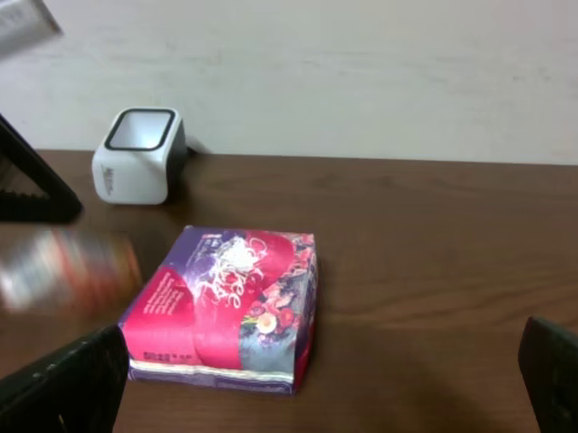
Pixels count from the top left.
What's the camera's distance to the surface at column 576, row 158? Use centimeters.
About 55.5 cm
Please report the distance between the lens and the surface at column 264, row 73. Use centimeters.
About 53.9 cm
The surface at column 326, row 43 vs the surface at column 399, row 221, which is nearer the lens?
The surface at column 399, row 221
